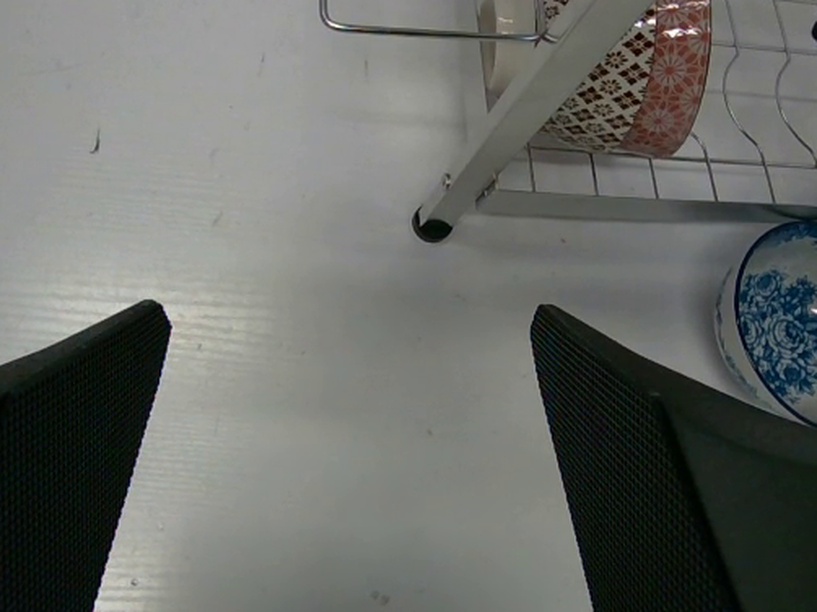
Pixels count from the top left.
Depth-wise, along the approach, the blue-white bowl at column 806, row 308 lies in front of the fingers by 13.5 centimeters.
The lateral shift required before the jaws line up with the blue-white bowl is 27.0 centimeters right.
